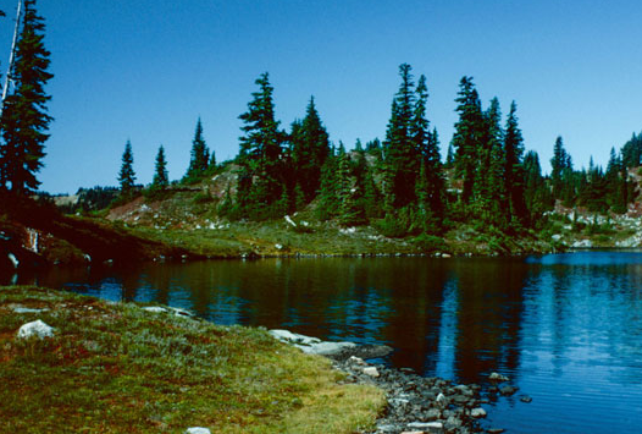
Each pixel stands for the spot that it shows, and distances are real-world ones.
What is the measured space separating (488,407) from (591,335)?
17.5 meters

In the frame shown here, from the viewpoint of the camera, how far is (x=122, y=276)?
57695 mm

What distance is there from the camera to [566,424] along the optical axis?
56.8 feet

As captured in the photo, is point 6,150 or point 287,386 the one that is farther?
point 6,150

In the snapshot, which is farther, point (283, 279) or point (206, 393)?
point (283, 279)

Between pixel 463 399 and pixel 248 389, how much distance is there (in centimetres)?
832

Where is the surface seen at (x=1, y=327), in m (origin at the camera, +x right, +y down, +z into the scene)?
(-11.58, 4.02, 19.28)

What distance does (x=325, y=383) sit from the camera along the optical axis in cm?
2064

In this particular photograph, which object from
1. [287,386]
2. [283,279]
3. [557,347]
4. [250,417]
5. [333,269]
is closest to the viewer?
[250,417]

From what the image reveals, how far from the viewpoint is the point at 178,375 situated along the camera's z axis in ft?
59.4

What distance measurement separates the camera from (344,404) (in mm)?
17865

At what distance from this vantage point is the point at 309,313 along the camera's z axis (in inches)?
1592

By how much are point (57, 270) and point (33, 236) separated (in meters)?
5.52

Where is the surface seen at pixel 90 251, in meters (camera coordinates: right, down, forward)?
(-30.18, 4.59, 69.57)

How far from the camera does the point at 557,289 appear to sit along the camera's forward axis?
55.9 meters

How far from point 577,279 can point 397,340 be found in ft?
146

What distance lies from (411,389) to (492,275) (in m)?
51.3

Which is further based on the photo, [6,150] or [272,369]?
[6,150]

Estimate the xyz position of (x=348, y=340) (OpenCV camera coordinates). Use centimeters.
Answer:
(168, 743, 3132)

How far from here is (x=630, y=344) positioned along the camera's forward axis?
100.0ft

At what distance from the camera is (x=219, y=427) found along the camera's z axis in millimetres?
14193

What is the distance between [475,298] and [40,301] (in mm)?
35792

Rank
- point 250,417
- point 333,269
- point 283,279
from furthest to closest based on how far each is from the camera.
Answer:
point 333,269
point 283,279
point 250,417
